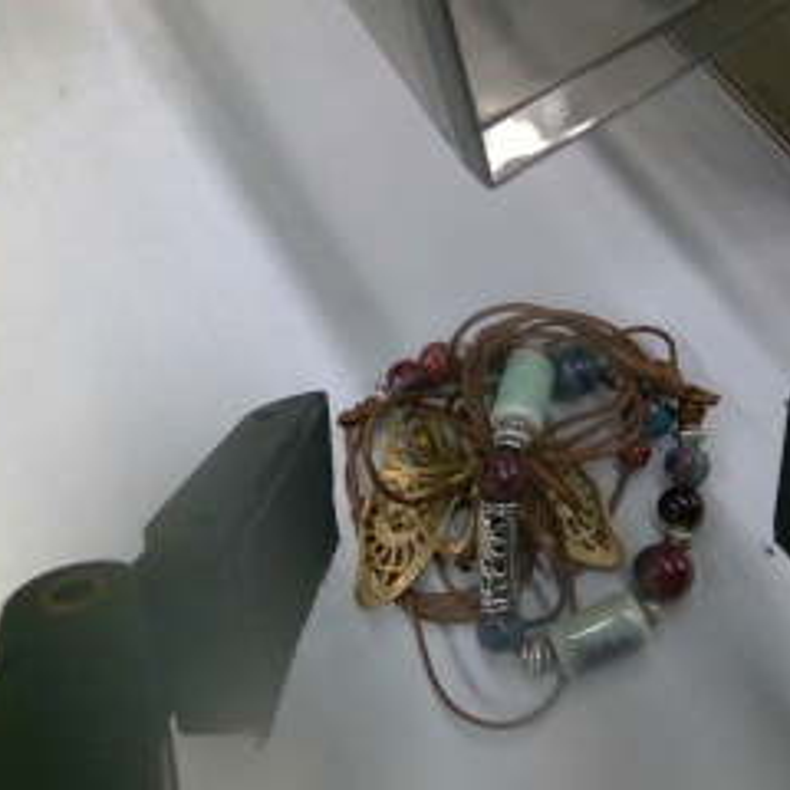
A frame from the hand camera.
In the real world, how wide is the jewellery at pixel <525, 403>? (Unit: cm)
approx. 6.3 cm
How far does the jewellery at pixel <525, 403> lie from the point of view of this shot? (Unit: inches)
approx. 4.8 in
